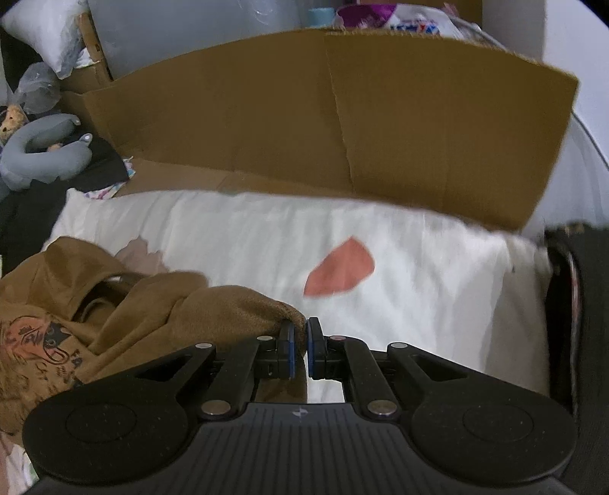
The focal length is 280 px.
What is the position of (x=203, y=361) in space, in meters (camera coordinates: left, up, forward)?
(0.030, -0.030, 0.077)

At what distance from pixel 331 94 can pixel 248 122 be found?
14.0cm

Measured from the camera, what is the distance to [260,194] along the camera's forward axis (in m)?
0.385

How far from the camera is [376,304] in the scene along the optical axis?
0.246 meters

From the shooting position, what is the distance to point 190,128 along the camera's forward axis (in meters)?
0.426

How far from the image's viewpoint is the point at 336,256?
28.6 centimetres

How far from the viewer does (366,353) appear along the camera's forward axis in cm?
8.6

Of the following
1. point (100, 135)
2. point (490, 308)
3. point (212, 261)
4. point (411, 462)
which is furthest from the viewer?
point (100, 135)

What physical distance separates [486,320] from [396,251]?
111 mm

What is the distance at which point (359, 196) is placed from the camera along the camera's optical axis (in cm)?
35.4

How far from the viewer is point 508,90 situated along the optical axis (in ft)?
0.545

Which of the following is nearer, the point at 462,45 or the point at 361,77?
the point at 462,45

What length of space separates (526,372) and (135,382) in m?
0.263

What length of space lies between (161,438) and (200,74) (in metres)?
0.436

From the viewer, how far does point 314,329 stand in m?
0.115

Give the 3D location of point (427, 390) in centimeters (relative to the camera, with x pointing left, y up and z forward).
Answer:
(-3.0, -3.2, 6.0)

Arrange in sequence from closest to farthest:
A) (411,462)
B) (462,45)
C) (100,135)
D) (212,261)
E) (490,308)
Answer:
(411,462) < (462,45) < (490,308) < (212,261) < (100,135)

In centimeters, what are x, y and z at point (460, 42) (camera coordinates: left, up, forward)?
(-12.6, 17.9, 15.7)

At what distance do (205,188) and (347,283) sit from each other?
30.8 centimetres

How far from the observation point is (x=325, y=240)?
30.2 cm

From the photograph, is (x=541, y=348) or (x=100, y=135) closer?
(x=541, y=348)

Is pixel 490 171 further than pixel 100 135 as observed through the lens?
No

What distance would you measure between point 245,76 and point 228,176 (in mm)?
183
